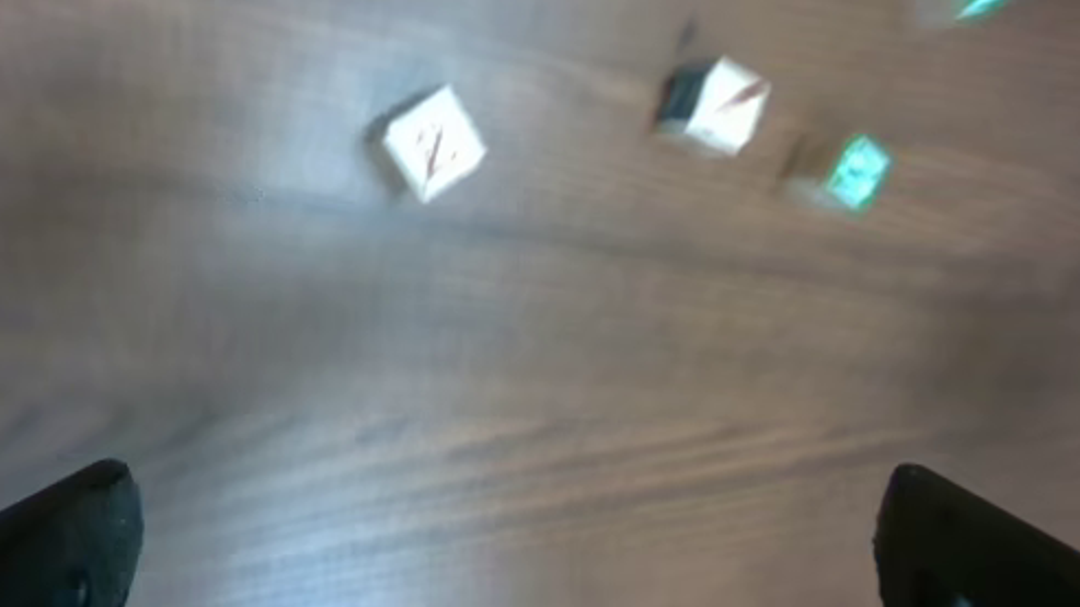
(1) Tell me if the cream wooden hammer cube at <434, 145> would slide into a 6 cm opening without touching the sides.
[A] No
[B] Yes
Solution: [B]
